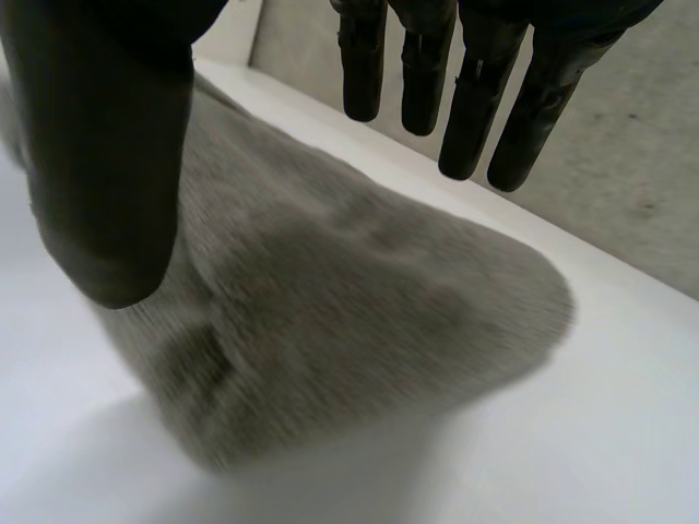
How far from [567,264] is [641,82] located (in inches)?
10.44

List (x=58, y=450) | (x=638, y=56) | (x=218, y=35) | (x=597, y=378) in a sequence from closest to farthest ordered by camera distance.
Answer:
(x=58, y=450) < (x=597, y=378) < (x=638, y=56) < (x=218, y=35)

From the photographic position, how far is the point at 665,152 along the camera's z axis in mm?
533

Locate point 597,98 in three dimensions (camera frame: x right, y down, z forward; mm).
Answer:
(334, -212, 565)

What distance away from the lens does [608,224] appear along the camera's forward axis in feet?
1.912

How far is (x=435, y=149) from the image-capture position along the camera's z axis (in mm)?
708

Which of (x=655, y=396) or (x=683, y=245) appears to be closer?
(x=655, y=396)

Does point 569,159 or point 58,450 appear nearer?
point 58,450

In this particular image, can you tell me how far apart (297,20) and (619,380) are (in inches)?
32.16

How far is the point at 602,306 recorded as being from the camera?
0.402 m

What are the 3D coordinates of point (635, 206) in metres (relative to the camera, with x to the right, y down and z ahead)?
(0.382, -0.068, 0.562)

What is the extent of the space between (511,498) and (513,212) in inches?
19.10

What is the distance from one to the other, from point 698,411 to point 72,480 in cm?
34.9

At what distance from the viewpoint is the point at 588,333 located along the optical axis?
33.7 centimetres

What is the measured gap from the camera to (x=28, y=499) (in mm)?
134

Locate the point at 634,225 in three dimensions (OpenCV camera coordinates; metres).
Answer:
(0.383, -0.044, 0.566)

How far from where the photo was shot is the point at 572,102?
0.583 metres

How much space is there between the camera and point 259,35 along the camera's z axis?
2.934 ft

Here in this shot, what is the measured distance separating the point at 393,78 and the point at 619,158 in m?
0.372

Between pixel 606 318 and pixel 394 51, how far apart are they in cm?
55.0

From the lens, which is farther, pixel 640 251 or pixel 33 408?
pixel 640 251

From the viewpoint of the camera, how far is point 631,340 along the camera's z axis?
354mm

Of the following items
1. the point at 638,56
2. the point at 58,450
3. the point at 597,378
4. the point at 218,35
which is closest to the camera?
the point at 58,450
